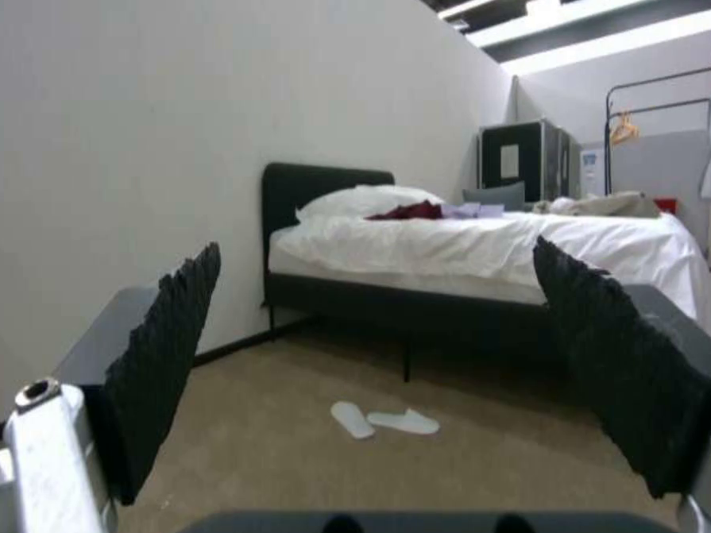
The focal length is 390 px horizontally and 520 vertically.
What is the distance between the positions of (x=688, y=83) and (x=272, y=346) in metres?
4.14

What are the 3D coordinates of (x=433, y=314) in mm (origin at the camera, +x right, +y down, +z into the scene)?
(322, 148, 1613)

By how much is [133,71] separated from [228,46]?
511mm

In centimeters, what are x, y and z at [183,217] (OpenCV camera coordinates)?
(-84.2, -18.2, 187.6)

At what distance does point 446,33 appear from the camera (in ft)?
12.67

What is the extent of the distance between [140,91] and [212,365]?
1027 millimetres

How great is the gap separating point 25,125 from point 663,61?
5666mm

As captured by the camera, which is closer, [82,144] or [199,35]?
[82,144]

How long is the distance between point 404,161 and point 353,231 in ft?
5.56

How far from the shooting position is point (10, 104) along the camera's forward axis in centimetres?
134.5

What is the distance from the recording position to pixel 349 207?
217.9cm

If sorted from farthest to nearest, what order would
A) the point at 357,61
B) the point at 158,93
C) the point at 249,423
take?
the point at 357,61, the point at 158,93, the point at 249,423

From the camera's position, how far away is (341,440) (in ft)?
4.33

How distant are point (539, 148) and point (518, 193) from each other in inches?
22.79

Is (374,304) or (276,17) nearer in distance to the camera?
(374,304)

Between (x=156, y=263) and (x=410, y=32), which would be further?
(x=410, y=32)

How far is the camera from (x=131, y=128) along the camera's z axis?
1.66 m

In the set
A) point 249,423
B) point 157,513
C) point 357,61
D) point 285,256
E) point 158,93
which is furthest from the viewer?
point 357,61

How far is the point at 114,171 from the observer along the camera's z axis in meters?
1.62

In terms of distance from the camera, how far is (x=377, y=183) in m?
3.04

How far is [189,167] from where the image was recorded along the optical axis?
1880mm

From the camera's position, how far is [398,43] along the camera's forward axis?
3.21m

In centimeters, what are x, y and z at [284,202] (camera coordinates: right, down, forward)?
(-42.9, -28.7, 231.3)
